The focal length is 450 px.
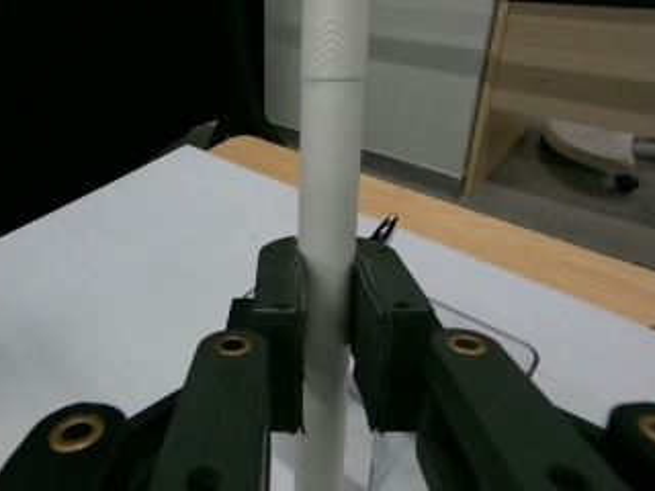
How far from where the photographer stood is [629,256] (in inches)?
52.31

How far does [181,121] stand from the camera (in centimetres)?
131.0

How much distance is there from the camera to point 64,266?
398 mm

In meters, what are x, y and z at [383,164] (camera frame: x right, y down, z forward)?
(0.205, -0.302, 1.686)

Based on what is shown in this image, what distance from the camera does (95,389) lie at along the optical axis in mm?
297

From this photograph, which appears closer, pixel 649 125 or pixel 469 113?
pixel 649 125

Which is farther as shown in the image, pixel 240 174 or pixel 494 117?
pixel 494 117

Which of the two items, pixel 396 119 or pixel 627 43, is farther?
pixel 396 119

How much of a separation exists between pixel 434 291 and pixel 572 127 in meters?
1.635

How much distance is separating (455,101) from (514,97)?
0.546ft

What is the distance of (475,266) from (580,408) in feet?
0.438

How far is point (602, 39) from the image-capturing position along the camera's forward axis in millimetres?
1165

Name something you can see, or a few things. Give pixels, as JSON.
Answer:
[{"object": "clear holder", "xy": [508, 346]}, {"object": "white pen", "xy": [330, 193]}]

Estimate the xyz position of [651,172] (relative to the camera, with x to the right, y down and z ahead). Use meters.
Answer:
(1.127, -0.255, 1.660)

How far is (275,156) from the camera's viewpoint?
0.592 m

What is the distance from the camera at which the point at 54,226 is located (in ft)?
1.470

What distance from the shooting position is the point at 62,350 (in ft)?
1.061

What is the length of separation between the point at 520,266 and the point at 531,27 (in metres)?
1.064
